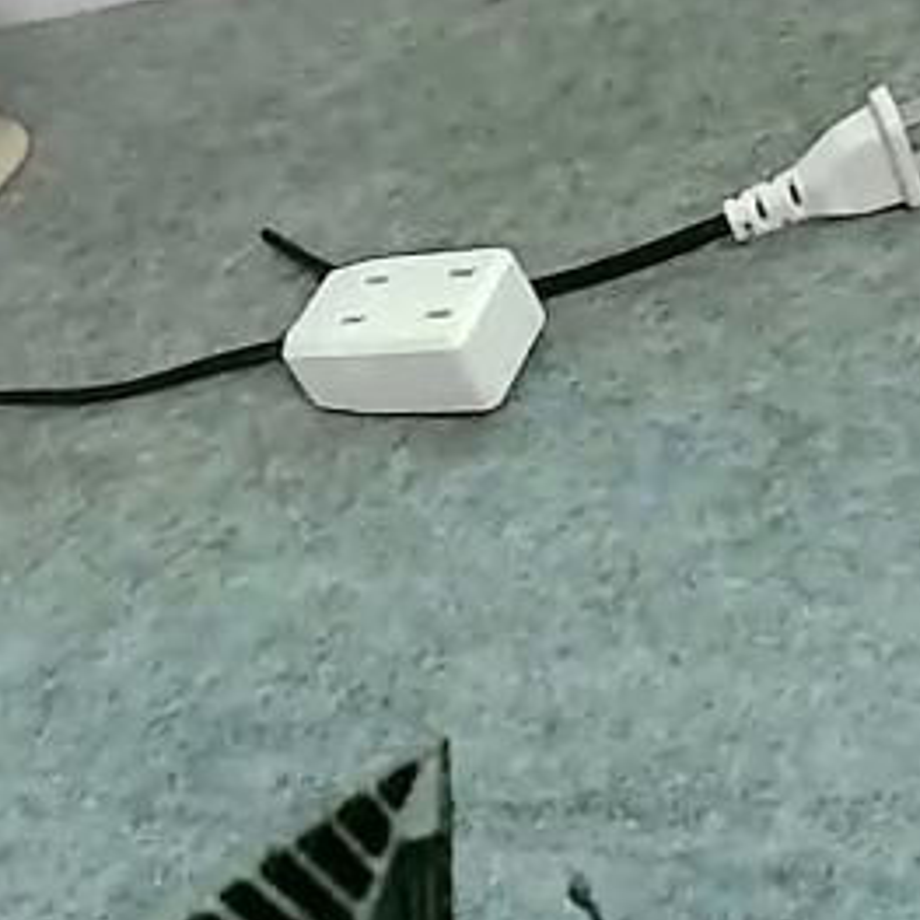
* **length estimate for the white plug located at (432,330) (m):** 0.049
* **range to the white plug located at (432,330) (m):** 0.289
